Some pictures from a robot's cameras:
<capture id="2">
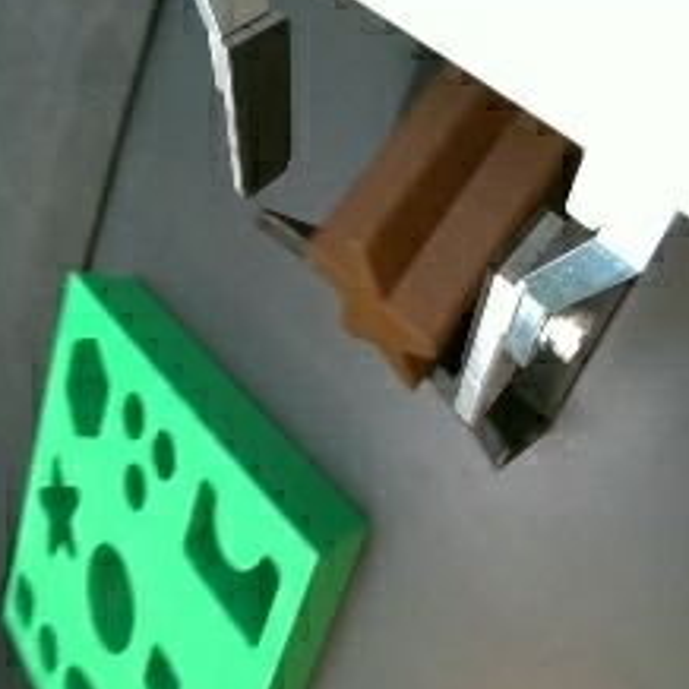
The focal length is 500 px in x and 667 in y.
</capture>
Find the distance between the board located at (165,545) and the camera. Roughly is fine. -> 274 mm
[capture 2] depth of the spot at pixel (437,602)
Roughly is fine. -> 242 mm
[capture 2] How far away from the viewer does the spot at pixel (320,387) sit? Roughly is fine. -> 279 mm
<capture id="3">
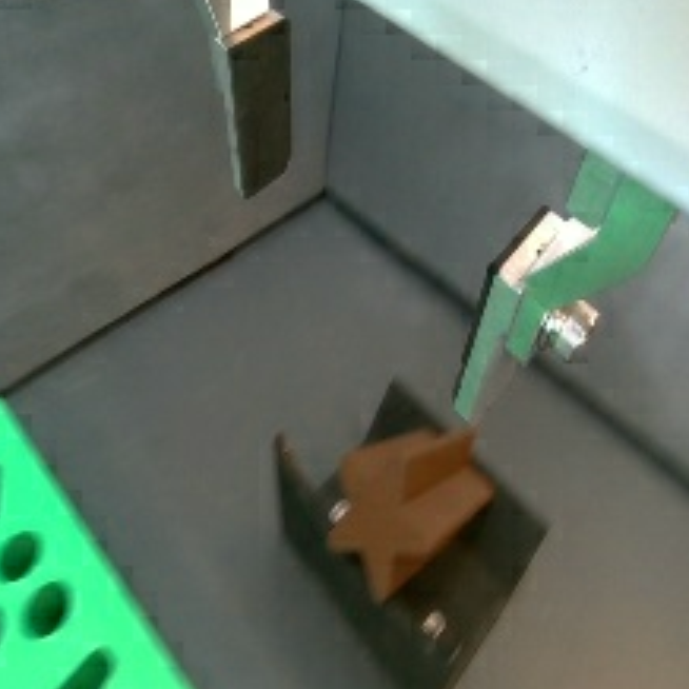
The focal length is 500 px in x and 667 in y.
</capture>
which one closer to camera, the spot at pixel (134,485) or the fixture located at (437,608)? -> The fixture located at (437,608)
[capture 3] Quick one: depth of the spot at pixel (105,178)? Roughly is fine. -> 408 mm
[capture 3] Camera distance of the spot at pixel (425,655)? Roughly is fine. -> 224 mm
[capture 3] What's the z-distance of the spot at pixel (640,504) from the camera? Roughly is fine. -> 339 mm
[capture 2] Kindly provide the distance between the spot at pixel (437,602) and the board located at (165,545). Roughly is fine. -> 151 mm
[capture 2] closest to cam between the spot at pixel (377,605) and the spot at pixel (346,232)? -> The spot at pixel (346,232)
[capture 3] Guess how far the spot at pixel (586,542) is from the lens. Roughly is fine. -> 322 mm
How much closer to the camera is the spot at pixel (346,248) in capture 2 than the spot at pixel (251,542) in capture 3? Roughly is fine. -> 150 mm
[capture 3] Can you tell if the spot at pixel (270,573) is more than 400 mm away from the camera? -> No
